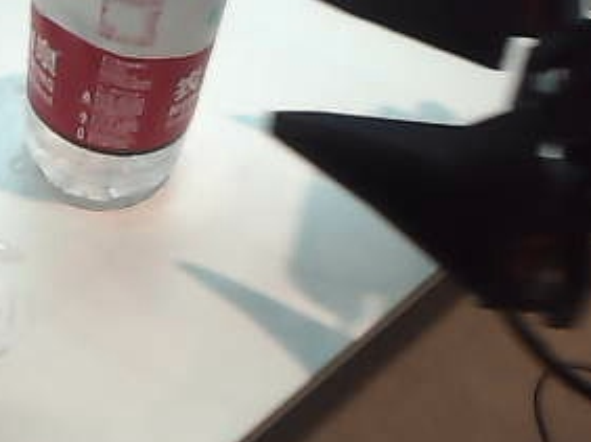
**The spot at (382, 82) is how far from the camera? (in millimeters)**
In this image, the depth of the spot at (382, 82) is roughly 464 millimeters.

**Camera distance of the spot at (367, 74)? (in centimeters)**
The spot at (367, 74) sits 46.5 centimeters from the camera.

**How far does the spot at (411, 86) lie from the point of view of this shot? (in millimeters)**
The spot at (411, 86) lies at roughly 468 millimeters from the camera.

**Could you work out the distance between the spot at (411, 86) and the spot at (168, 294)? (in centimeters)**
The distance from the spot at (411, 86) to the spot at (168, 294) is 17.4 centimeters.

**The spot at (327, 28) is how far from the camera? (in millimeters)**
From the viewpoint of this photo, the spot at (327, 28) is 476 millimeters away.

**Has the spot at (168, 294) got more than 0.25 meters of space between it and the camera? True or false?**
true

